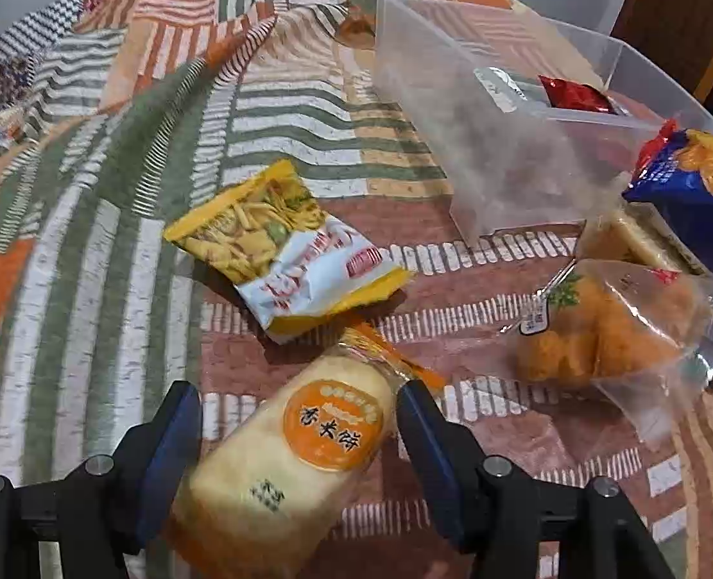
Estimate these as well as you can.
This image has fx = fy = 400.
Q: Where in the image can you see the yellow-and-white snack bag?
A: [292, 249]
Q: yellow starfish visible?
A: no
